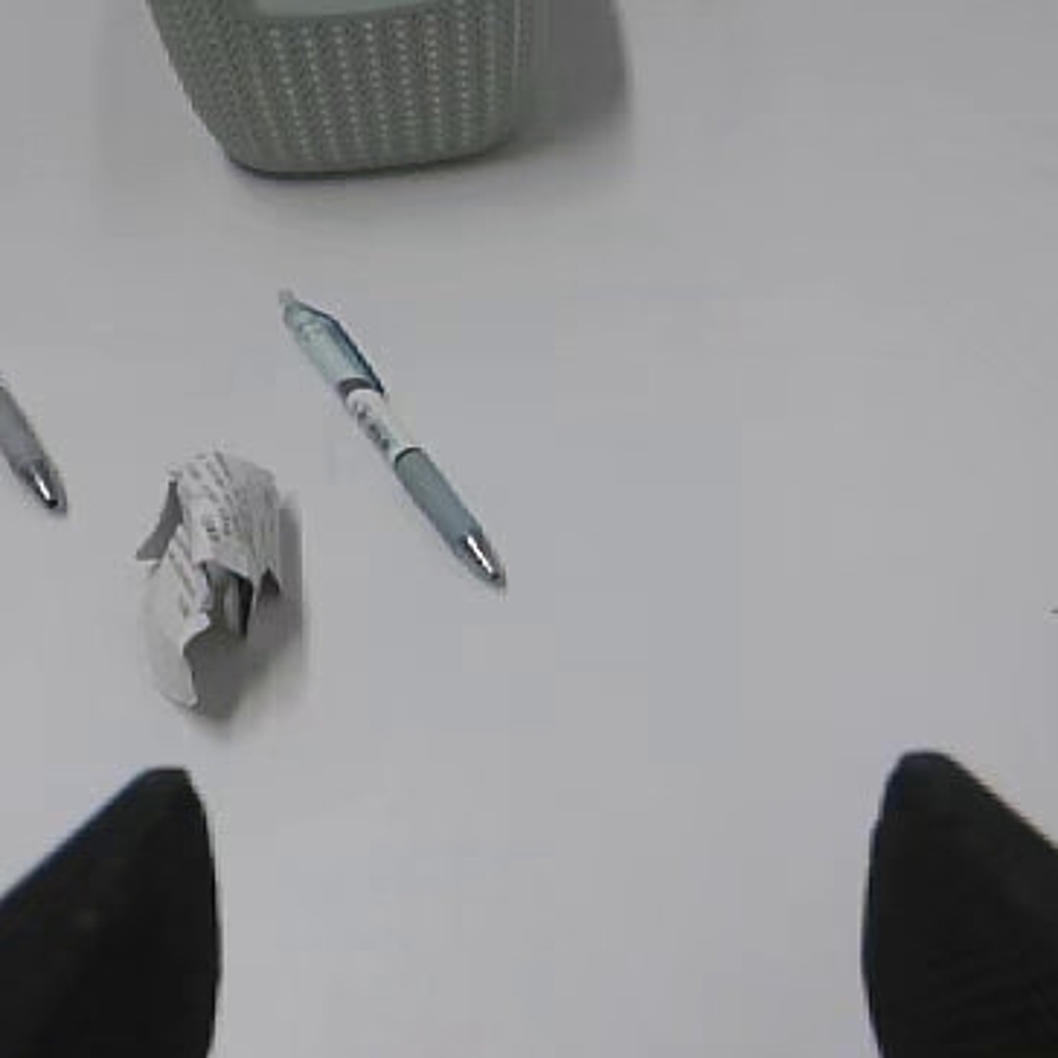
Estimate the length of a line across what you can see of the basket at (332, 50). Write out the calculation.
True span ≈ 12.9 cm
Opposite edges: (167, 50), (539, 50)
Span in pixels = 539 - 167 = 372 px
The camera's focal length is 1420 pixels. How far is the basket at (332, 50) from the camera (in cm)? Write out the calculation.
Depth = focal length * true span / span in pixels = 1420 * 12.9 / 372 = 49.2 cm
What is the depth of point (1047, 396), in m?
0.46
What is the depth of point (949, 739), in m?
0.38
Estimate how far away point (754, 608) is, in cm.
41.2
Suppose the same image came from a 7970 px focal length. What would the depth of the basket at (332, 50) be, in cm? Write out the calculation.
Depth = focal length * true span / span in pixels = 7970 * 12.9 / 372 = 276.4 cm
